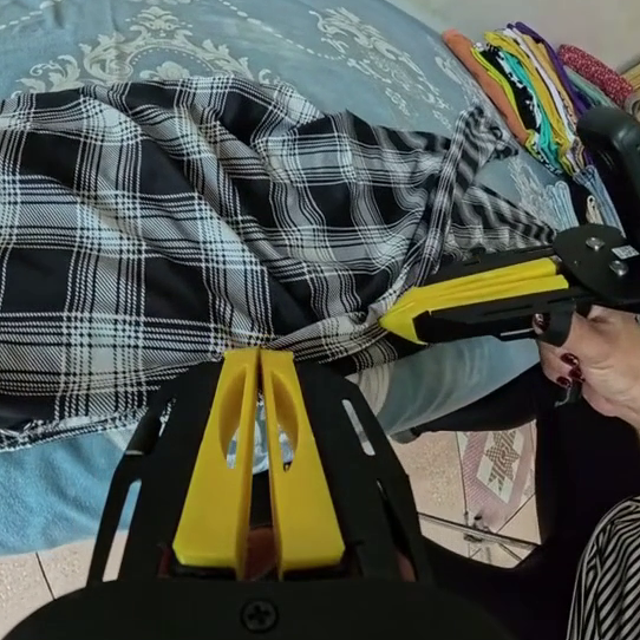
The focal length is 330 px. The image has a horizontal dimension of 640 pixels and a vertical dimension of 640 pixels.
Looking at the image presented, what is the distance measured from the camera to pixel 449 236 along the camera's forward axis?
439 mm

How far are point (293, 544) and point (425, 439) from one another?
130.5 centimetres

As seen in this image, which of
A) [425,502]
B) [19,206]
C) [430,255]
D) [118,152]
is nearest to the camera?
[19,206]

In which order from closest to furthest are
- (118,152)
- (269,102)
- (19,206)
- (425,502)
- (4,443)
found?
(4,443)
(19,206)
(118,152)
(269,102)
(425,502)

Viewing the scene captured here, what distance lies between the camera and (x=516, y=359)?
0.486 meters

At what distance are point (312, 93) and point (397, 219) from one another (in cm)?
22.0

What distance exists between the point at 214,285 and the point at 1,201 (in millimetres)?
179

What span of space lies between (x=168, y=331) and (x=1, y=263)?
130 millimetres

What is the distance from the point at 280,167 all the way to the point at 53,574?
1.032m

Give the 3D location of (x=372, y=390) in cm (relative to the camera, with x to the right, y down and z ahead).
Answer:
(4.6, 5.9, 28.0)

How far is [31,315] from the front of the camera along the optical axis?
156 mm

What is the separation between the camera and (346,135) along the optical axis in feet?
1.133

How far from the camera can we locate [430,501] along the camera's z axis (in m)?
1.184

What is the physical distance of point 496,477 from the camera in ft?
4.781

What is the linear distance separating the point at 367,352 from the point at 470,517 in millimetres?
1500

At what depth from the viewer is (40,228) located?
17.8 cm

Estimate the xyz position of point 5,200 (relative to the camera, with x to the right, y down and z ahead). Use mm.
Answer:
(-220, -99, 162)

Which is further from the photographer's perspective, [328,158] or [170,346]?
[328,158]

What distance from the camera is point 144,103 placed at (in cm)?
24.8

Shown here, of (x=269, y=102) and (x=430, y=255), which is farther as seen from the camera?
(x=430, y=255)

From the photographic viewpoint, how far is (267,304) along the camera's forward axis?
25.2 cm

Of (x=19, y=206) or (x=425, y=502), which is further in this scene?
(x=425, y=502)

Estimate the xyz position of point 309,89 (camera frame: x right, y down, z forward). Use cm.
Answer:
(-0.1, -32.8, 41.6)
